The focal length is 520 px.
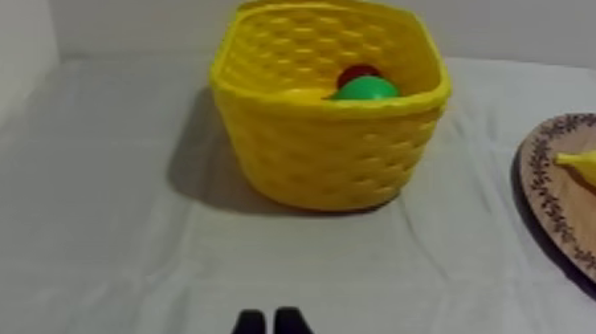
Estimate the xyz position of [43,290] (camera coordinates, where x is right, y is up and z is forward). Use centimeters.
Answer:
(-19.9, -9.6, 35.8)

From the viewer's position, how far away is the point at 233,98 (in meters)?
0.366

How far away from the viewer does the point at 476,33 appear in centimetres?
67.7

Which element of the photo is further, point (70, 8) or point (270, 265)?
point (70, 8)

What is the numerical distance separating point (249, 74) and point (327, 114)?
194 millimetres

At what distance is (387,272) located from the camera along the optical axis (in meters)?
0.378

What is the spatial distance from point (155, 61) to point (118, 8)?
0.096 meters

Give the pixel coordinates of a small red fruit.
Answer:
(352, 73)

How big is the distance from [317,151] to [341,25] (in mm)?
224

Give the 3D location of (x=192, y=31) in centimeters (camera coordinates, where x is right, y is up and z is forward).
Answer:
(-14.4, 18.9, 68.4)

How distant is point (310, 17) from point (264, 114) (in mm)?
226

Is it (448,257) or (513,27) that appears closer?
(448,257)

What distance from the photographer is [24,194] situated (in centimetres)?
45.5

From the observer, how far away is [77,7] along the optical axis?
0.660 meters

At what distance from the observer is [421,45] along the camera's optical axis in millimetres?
472

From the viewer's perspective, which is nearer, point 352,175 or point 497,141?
point 352,175

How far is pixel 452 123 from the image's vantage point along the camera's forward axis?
0.549 m

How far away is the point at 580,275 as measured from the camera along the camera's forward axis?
368 millimetres
